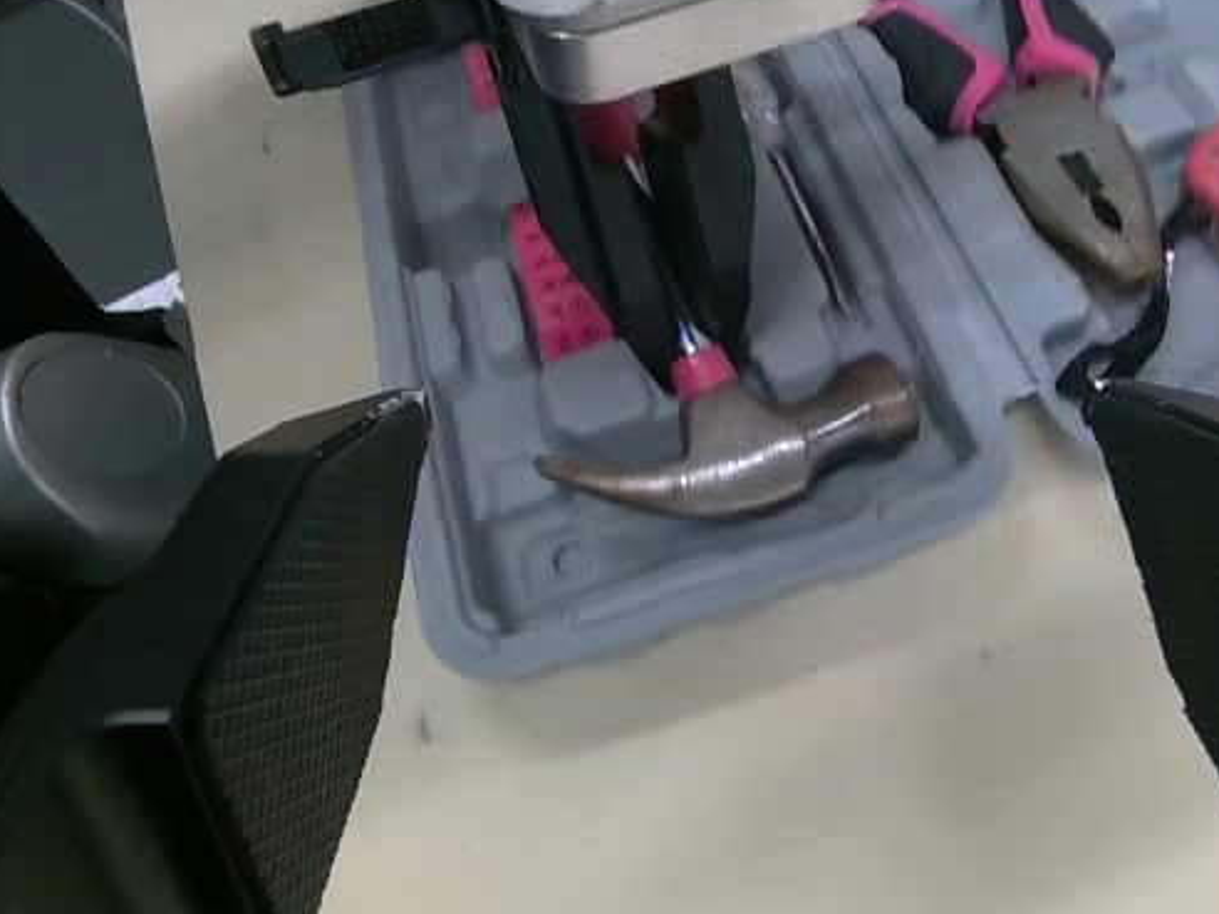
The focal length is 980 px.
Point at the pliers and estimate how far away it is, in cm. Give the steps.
Position in the image: (1059, 137)
Opposite edges: (934, 129), (1099, 29)
Size in pixels = √((1099 - 934)² + (129 - 29)²) = 193 px
True size ≈ 4.6 cm
Distance = focal length · true size / size in pixels = 980 · 4.6 / 193 = 23.4 cm
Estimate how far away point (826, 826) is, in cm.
16.6
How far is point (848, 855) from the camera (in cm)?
16.3
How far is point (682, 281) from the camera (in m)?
0.190
